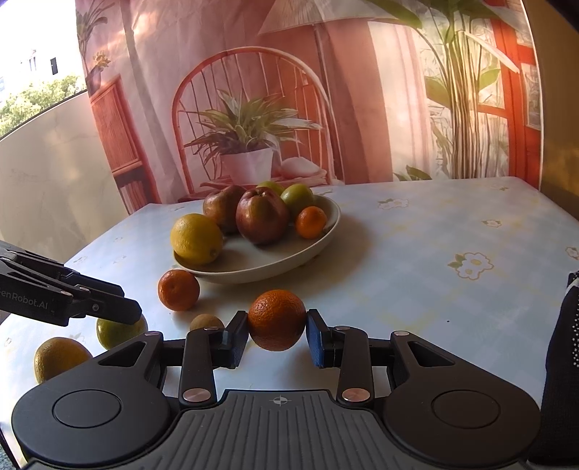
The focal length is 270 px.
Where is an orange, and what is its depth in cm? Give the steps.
Location: (277, 320)
Opposite edges: (277, 289), (277, 351)
Span in the image = 351 − 289 = 62 px
True span ≈ 3.2 cm
Depth = focal length × true span ÷ span in the image = 270 × 3.2 ÷ 62 = 13.9 cm
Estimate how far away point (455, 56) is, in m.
0.33
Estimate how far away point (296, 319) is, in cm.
13.1
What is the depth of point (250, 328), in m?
0.13
